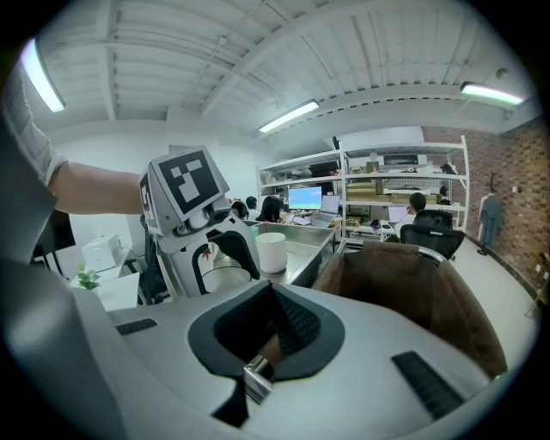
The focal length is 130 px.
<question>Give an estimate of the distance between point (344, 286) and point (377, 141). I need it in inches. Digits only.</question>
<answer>160.6</answer>
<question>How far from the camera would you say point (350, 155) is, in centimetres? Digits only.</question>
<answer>183.7</answer>
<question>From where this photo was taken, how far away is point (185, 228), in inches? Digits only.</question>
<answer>4.8</answer>
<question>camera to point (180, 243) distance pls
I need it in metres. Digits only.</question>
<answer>0.120</answer>
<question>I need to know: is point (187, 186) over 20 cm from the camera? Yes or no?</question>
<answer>no</answer>
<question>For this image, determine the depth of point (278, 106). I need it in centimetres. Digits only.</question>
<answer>143.2</answer>
